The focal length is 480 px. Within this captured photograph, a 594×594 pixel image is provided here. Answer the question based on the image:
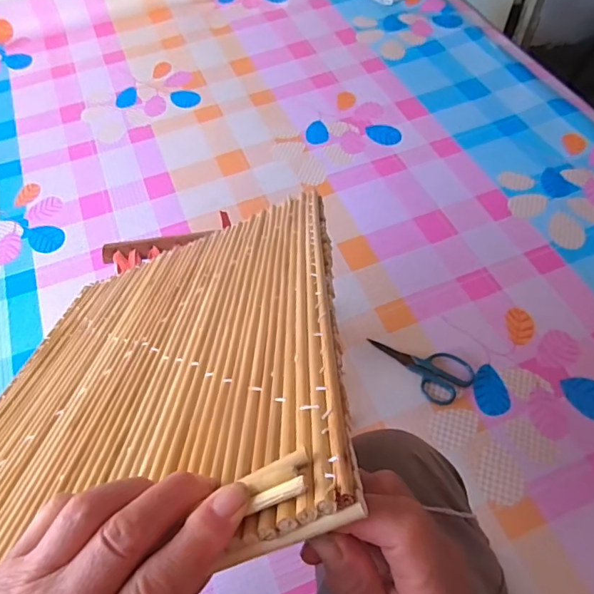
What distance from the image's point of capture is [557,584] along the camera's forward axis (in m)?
0.622

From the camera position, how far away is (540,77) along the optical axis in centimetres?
117.5

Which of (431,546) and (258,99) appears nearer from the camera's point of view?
(431,546)

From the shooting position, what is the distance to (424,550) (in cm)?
18.3

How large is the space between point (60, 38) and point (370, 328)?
121.0cm

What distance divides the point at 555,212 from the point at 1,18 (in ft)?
4.942

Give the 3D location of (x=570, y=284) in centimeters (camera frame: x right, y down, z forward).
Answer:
(49.3, -1.9, 88.0)

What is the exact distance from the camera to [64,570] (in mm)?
164

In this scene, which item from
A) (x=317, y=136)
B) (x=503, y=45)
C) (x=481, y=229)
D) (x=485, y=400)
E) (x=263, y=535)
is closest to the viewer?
(x=263, y=535)

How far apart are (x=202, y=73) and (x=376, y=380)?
3.113ft

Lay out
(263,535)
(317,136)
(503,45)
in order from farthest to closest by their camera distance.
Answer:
(503,45) → (317,136) → (263,535)

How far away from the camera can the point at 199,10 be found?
143.7 centimetres

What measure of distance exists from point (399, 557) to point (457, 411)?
2.048 feet

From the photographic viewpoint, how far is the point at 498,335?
83.2cm

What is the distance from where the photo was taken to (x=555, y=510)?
27.14 inches

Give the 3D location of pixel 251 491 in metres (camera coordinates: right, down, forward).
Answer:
(-0.018, 0.077, 0.184)

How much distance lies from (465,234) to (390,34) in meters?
0.671

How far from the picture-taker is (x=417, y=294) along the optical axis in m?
0.899

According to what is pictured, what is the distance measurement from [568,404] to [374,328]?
32.5 centimetres

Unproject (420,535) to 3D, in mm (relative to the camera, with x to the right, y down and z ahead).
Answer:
(48, 93, 184)

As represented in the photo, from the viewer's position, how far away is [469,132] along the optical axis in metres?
1.096

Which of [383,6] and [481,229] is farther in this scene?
[383,6]

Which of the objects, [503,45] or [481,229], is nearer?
[481,229]
